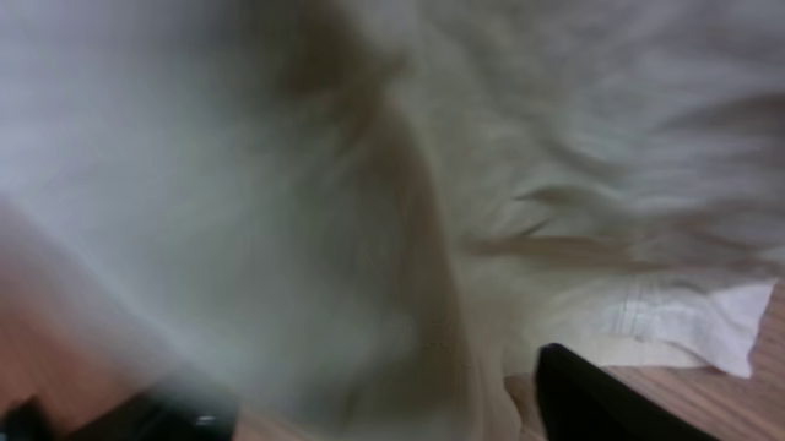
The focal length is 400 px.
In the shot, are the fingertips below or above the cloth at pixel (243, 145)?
below

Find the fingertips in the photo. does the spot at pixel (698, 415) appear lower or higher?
lower

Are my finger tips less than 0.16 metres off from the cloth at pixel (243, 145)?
no

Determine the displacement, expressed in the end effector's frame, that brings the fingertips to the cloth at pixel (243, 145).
0.155 metres to the left, 0.032 metres down, 0.338 metres forward

